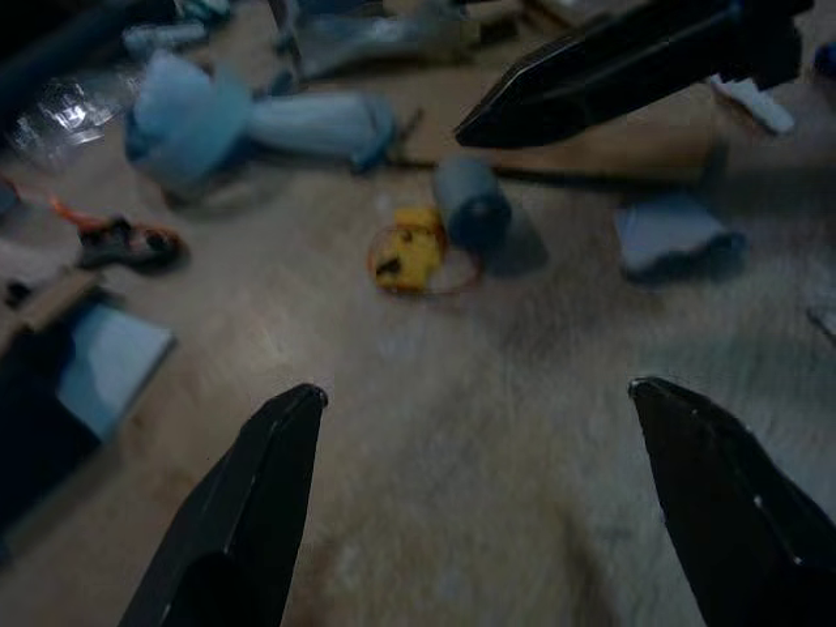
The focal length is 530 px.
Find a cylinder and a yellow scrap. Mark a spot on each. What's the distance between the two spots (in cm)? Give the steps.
Cylinder: at (470, 217), depth ≈ 22.3 cm
Yellow scrap: at (412, 248), depth ≈ 24.1 cm
Difference across the image ≈ 2.7 cm
Depth difference = 24.1 - 22.3 = 1.8 cm
Distance = √(difference across the image² + depth difference²) = √(2.7² + 1.8²) = 3.2 cm
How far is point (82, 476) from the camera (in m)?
0.220
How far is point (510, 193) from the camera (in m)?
0.249
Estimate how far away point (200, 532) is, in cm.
6.5
